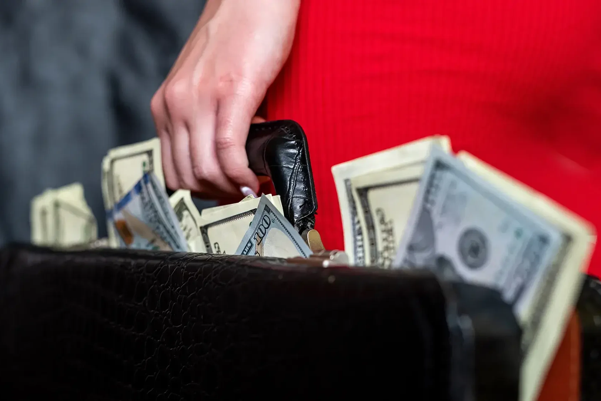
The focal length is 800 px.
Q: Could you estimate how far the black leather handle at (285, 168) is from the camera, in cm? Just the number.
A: 45.4
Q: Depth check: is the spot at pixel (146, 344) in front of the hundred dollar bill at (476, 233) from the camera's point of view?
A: No
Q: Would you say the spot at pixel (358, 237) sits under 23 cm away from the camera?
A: No
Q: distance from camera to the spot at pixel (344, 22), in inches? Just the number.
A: 19.0
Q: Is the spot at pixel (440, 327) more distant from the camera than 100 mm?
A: Yes
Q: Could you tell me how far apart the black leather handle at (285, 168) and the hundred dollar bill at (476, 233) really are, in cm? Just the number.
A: 14.0
